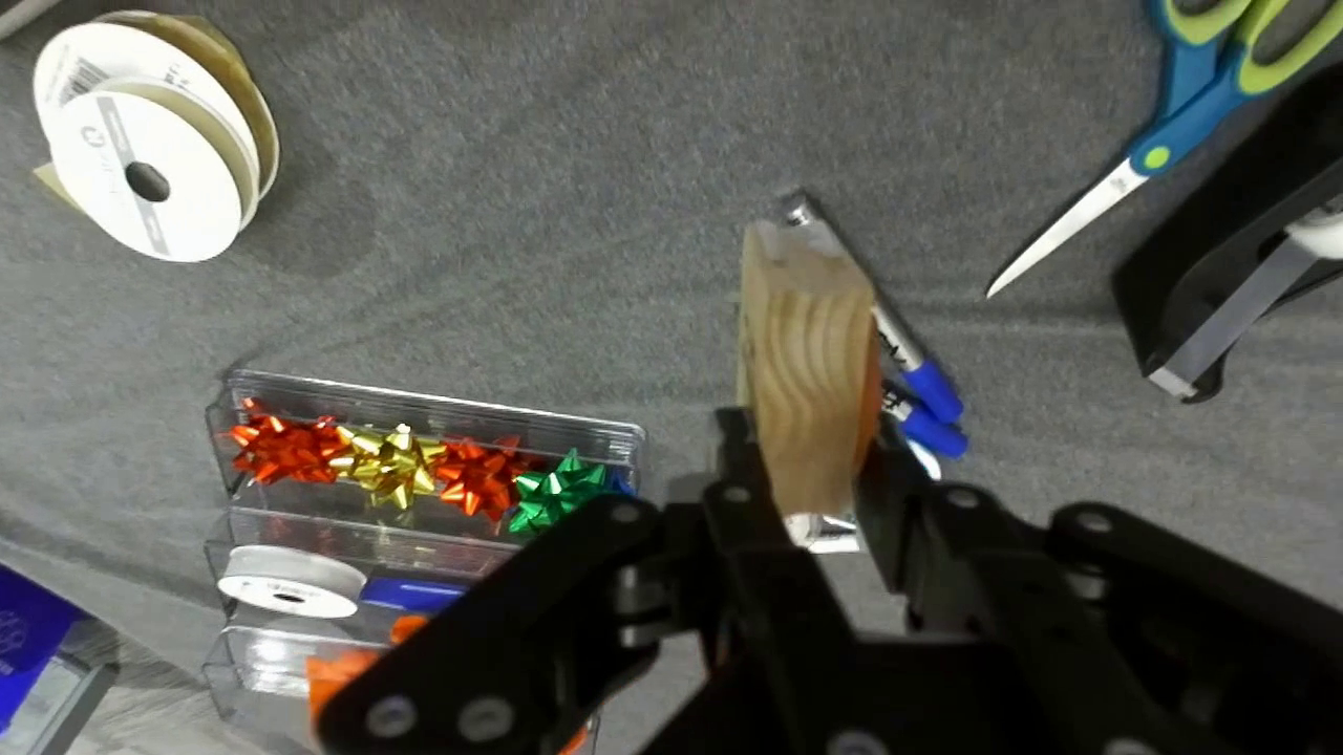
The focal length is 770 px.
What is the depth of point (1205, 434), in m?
0.470
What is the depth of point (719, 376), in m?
0.458
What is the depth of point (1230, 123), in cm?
35.4
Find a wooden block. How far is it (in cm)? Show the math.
Location: (809, 373)
Opposite edges: (808, 246), (808, 512)
Size in pixels = 512 − 246 = 266 px
Actual size ≈ 5.8 cm
Distance from the camera = focal length × actual size ÷ size in pixels = 770 × 5.8 ÷ 266 = 16.8 cm
